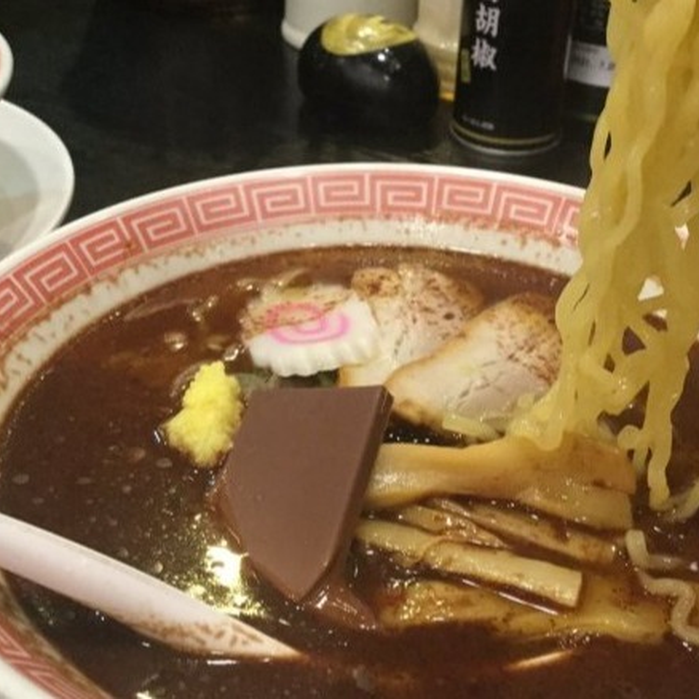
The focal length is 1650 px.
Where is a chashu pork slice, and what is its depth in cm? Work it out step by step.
Pixel: (484, 366)
Opposite edges: (398, 414), (554, 324)
Size in pixels = sqrt((554 - 398)^2 + (414 - 324)^2) = 180 px
True size: about 4.3 cm
Distance from the camera = focal length * true size / size in pixels = 1650 * 4.3 / 180 = 39.4 cm
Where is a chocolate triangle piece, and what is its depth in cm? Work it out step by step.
Pixel: (300, 477)
Opposite edges: (267, 580), (331, 388)
Size in pixels = sqrt((331 - 267)^2 + (580 - 388)^2) = 202 px
True size: about 4.2 cm
Distance from the camera = focal length * true size / size in pixels = 1650 * 4.2 / 202 = 34.3 cm
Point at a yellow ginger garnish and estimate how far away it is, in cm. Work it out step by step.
Pixel: (206, 415)
Opposite edges: (193, 462), (222, 363)
Size in pixels = sqrt((222 - 193)^2 + (462 - 363)^2) = 103 px
True size: about 2.3 cm
Distance from the camera = focal length * true size / size in pixels = 1650 * 2.3 / 103 = 36.8 cm
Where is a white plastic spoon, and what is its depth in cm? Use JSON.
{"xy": [29, 557], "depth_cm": 31.1}
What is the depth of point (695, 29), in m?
0.314
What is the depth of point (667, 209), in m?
0.332
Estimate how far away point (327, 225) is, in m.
0.436
